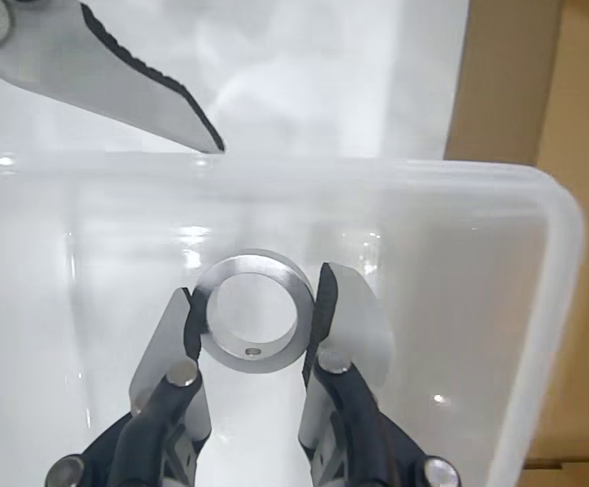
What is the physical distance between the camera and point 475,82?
15.1 centimetres

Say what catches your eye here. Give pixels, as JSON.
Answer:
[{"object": "clear tub", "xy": [548, 244]}, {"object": "plain steel ring", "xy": [278, 359]}]

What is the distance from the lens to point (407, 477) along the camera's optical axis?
0.218 feet

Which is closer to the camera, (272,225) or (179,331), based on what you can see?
(179,331)

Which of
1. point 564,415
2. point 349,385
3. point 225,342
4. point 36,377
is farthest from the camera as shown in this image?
point 564,415

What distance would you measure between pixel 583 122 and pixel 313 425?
22.8cm

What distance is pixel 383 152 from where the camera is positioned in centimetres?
18.0

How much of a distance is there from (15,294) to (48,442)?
0.307 feet

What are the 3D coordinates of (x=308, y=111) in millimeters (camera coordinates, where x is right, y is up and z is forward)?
(7, 67, 172)

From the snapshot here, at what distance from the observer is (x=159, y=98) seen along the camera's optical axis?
0.240 ft

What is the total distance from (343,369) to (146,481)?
0.051m

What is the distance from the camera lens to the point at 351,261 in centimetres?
18.2

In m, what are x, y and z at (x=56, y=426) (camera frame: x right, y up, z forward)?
(-0.142, -0.109, 0.171)

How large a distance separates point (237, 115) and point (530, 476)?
0.962 ft

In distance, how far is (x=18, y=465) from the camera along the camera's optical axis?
16.9cm

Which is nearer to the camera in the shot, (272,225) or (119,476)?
(119,476)

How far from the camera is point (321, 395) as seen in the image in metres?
0.080

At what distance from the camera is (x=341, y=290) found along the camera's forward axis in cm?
10.7
